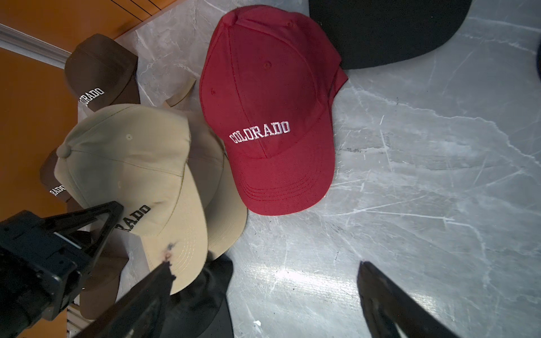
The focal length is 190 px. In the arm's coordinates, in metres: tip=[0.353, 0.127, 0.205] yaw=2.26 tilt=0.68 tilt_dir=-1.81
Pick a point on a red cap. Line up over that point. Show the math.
Red cap: pixel (269, 87)
Spot straight below the gripper: (325, 212)
Offset right in the image: about -0.041 m
Offset up in the image: about 0.135 m
Image right, in the arm's axes = (cos(yaw), sin(yaw)) = (cos(2.26), sin(2.26)) = (-0.636, 0.772)
Image up, in the arm's axes = (-sin(yaw), cos(yaw)) = (-0.772, -0.636)
Move = offset right * image right + offset up * image up = -0.041 * (-0.636, 0.772) + 0.135 * (-0.772, -0.636) = (-0.078, -0.118) m
Target = tip + move = (0.353, 0.127) + (-0.078, -0.118) = (0.275, 0.009) m
Length of the move = sqrt((-0.078)^2 + (-0.118)^2) = 0.141 m
Lined up before the move (within 0.02 m)? 0.141 >= 0.02, so no
